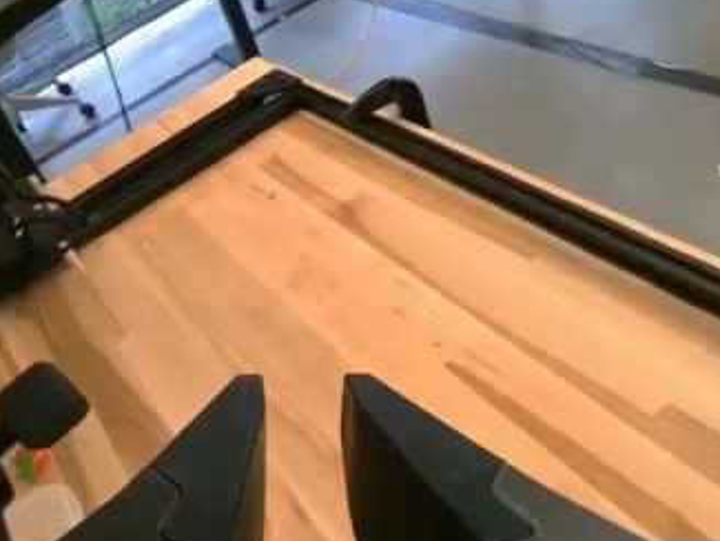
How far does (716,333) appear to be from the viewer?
48.2cm

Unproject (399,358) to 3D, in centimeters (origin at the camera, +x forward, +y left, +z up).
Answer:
(52.7, -2.6, -6.3)

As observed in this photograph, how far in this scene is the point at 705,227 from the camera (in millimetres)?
1725

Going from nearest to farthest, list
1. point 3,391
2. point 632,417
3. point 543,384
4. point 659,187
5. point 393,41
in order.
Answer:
1. point 3,391
2. point 632,417
3. point 543,384
4. point 659,187
5. point 393,41

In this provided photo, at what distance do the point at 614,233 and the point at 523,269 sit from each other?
65 mm

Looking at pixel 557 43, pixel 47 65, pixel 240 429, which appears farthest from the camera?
pixel 47 65

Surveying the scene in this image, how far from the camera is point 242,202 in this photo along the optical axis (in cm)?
72.8

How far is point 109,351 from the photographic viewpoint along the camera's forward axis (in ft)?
2.00

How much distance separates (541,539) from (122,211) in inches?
29.87

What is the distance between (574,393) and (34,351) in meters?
0.47

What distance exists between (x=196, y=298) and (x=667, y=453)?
1.260 feet

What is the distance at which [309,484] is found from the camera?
18.36 inches

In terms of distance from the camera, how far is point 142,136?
87.8 centimetres

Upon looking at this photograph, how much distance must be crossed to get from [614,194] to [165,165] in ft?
4.47

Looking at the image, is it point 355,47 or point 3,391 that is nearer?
point 3,391

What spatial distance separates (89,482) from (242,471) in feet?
1.62

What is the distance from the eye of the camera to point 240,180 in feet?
2.48

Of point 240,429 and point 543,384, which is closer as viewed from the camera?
point 240,429

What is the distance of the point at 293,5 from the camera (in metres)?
3.35

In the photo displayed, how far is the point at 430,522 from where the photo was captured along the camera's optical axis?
72mm

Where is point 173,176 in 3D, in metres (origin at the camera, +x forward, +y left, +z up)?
(0.785, 0.208, 0.105)

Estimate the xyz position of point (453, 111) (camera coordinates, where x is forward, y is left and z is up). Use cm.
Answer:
(236.4, -27.9, 49.9)

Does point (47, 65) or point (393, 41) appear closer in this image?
point (393, 41)
